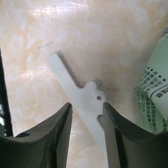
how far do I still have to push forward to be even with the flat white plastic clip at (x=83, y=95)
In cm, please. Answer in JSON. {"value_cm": 3}
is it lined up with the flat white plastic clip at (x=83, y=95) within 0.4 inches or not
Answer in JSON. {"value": false}
